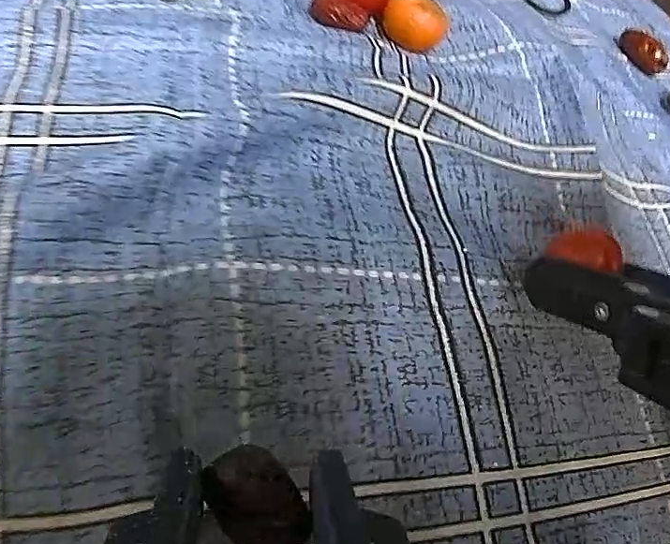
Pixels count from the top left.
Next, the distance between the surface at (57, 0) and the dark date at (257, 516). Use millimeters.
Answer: The straight-line distance between the surface at (57, 0) and the dark date at (257, 516) is 228 millimeters.
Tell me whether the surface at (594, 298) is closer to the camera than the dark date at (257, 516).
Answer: No.
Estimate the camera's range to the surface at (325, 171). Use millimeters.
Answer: Measured from the camera, the surface at (325, 171) is 210 millimeters away.
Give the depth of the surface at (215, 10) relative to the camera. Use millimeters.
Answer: The surface at (215, 10) sits 243 millimeters from the camera.
